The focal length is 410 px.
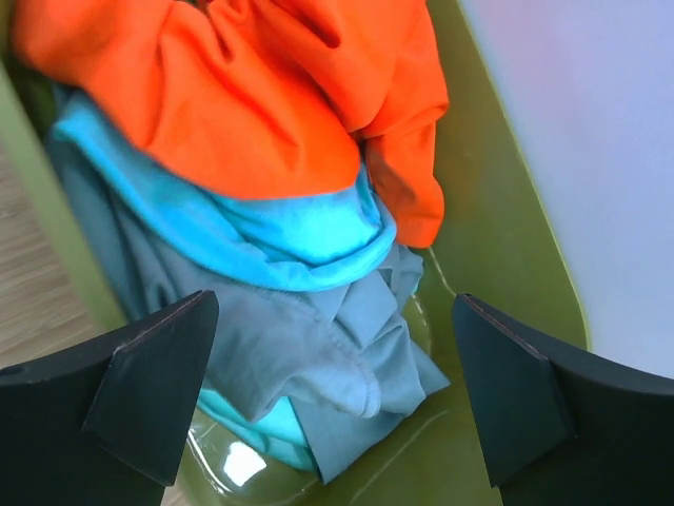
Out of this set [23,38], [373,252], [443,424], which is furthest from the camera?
[443,424]

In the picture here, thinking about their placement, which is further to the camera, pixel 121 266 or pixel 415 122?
pixel 415 122

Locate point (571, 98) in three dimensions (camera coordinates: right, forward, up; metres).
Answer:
(0.150, 0.263, 0.099)

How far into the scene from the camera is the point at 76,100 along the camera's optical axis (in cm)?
18.5

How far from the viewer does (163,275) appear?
204mm

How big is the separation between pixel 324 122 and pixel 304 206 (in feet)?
0.161

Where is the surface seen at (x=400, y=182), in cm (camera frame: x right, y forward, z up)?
(4.4, 29.2, 4.9)

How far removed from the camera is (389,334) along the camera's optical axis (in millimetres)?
306

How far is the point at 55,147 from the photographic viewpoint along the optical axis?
0.616 feet

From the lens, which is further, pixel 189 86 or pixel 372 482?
pixel 372 482

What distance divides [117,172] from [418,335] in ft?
0.943

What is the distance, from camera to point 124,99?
17.8 centimetres

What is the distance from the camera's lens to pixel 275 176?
0.209 m

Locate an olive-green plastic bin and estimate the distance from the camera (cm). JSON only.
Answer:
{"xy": [495, 211], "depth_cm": 31.7}

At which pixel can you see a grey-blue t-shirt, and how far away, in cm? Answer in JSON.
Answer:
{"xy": [305, 348], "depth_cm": 22.5}

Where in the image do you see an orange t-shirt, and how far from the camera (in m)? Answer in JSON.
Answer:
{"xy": [232, 95], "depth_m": 0.205}

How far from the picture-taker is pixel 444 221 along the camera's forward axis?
13.79 inches

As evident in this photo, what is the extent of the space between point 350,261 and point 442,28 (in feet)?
0.591

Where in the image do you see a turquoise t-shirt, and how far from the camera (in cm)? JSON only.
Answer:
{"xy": [284, 237], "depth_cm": 23.6}

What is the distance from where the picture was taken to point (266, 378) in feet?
0.680

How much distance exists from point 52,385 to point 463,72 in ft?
0.997
